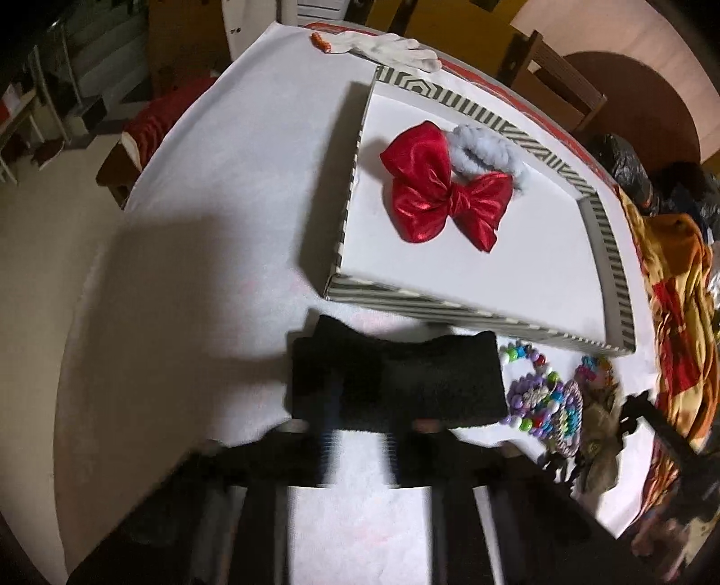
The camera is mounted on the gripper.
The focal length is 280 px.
how far behind pixel 353,236, depth-wise, is pixel 551,199 in millimeters? Answer in a sentence.
It's 91 millimeters farther away.
how far behind pixel 256,462, depth-wise, is pixel 417,121 in millimeters? Answer in a sentence.
It's 154 millimeters farther away.
how far behind pixel 345,208, depth-wise, is pixel 575,301 in millimeters? Answer in a sentence.
It's 87 millimeters farther away.
What's the as-the-crow-flies distance from pixel 353,236 to pixel 345,208 in millimeters? Answer in a sentence.
My estimate is 35 millimeters.
